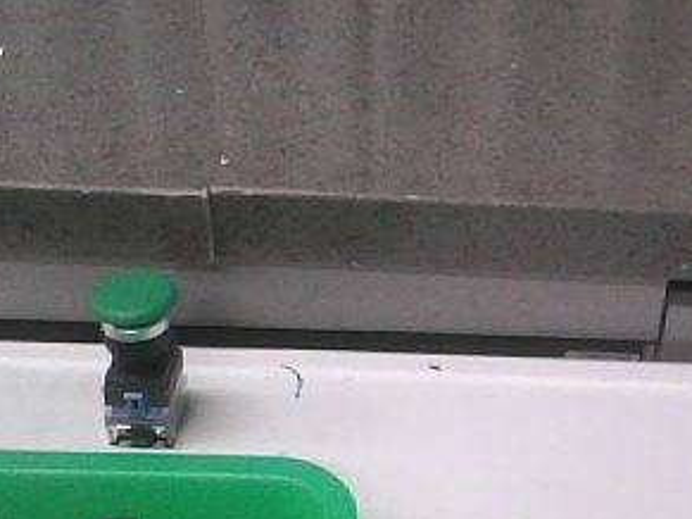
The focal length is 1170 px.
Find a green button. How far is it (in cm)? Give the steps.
Position in the image: (129, 301)
Endpoints: (91, 298), (177, 298)
Apparent span = 177 - 91 = 86 px
Actual span ≈ 3.6 cm
Distance from the camera = focal length · actual span / apparent span = 1170 · 3.6 / 86 = 49.0 cm
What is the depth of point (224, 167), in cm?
56.9
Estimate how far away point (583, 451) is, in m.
0.549
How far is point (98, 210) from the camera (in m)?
0.553
